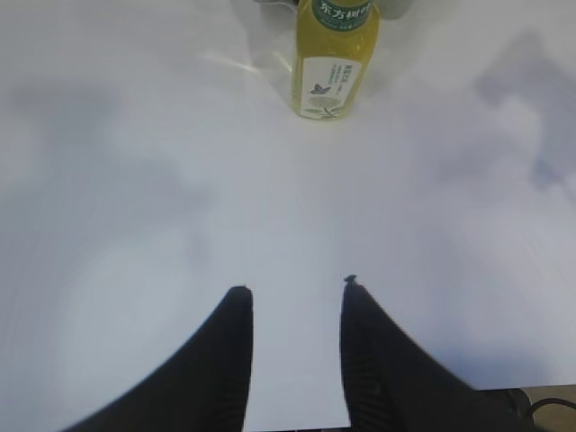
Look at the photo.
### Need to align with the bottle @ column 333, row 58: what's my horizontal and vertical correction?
Right: 1 inch; up: 2 inches

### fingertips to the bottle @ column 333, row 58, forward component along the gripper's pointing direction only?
9 inches

